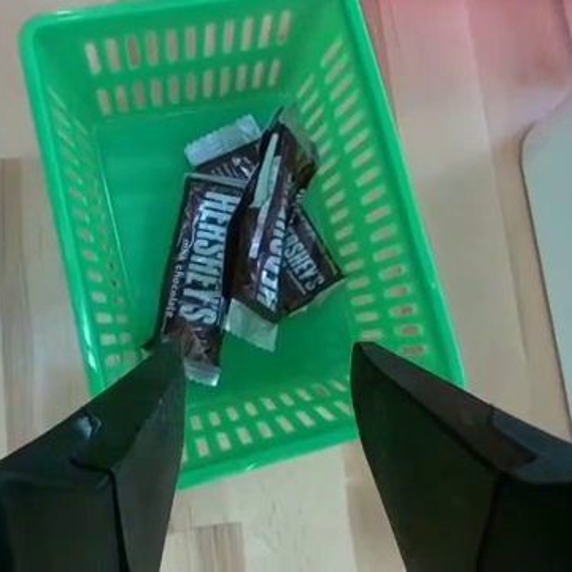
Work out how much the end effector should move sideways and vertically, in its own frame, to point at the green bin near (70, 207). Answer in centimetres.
left by 6.1, then up by 2.2
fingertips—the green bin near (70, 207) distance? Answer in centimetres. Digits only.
9.0
